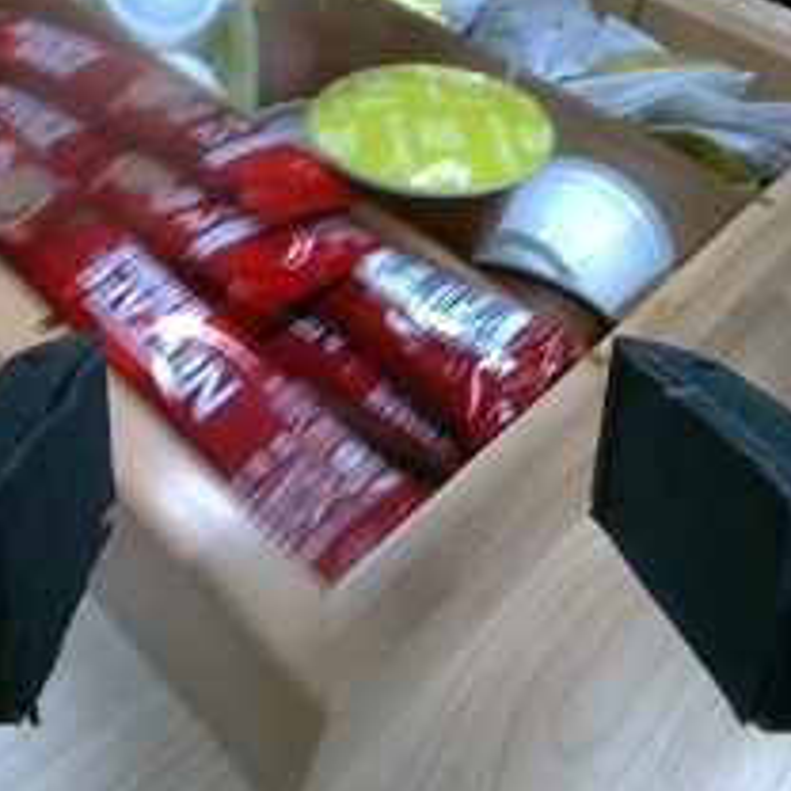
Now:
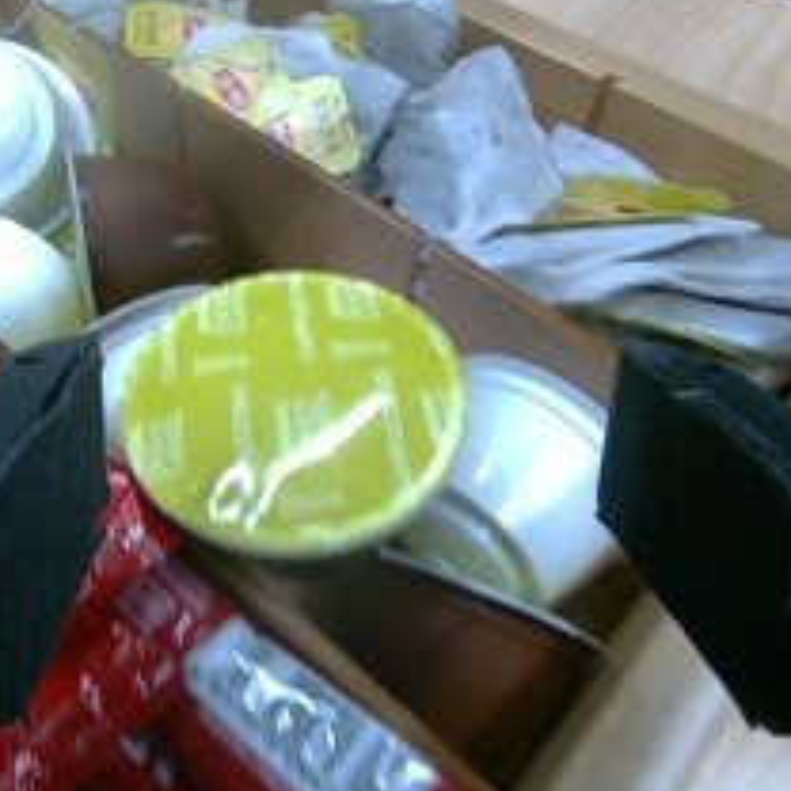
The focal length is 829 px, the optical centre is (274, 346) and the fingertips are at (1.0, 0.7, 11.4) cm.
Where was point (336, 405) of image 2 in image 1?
[461, 126]
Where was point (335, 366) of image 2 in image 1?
[459, 108]
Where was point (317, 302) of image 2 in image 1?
[442, 79]
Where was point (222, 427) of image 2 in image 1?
[383, 132]
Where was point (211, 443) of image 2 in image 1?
[376, 138]
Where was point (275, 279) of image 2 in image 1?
[410, 67]
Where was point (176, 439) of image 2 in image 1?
[352, 135]
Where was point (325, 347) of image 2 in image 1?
[450, 99]
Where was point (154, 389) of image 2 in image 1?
[331, 113]
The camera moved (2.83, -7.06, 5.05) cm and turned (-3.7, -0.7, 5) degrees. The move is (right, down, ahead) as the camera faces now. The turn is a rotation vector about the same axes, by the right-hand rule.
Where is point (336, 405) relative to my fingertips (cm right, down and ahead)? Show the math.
Same point in image 1: (461, 126)
Lens distortion: small
With the camera's turn undone = (461, 126) rotated by (3.7, 0.7, -5) degrees = (453, 51)
Shift in y = 51 - 405 = -354 px
Pixels from centre = 51 - 346 = -295 px
Depth = (focal length · move down - pixels from centre · move ahead) / shift = (829 · (-7.06) - (-295) · 5.05) / (-354) = (-5852.74 - (-1489.75)) / (-354) = -4362.99 / (-354) = 12.3 cm
Right of the camera = (x - centre x) · depth / focal length = (336 - 274) · 12.3 / 829 = 0.9 cm
Down from the camera = (y - centre y) · depth / focal length = (405 - 346) · 12.3 / 829 = 0.9 cm
From the fingertips = (right, down, depth) - fingertips = (0.9, 0.9, 12.3) - (1.0, 0.7, 11.4) = (-0.1, 0.2, 0.9) cm
Between the fingers? maybe
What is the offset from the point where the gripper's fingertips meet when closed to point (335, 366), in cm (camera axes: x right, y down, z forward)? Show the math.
Same point in image 1: (459, 108)
Lens distortion: small
With the camera's turn undone = (459, 108) rotated by (3.7, 0.7, -5) degrees = (449, 32)
Shift in y = 32 - 366 = -334 px
Pixels from centre = 32 - 346 = -314 px
Depth = (focal length · move down - pixels from centre · move ahead) / shift = (829 · (-7.06) - (-314) · 5.05) / (-334) = (-5852.74 - (-1585.7)) / (-334) = -4267.04 / (-334) = 12.8 cm
Right of the camera = (x - centre x) · depth / focal length = (335 - 274) · 12.8 / 829 = 0.9 cm
Down from the camera = (y - centre y) · depth / focal length = (366 - 346) · 12.8 / 829 = 0.3 cm
From the fingertips = (right, down, depth) - fingertips = (0.9, 0.3, 12.8) - (1.0, 0.7, 11.4) = (-0.1, -0.4, 1.4) cm
Between the fingers? no
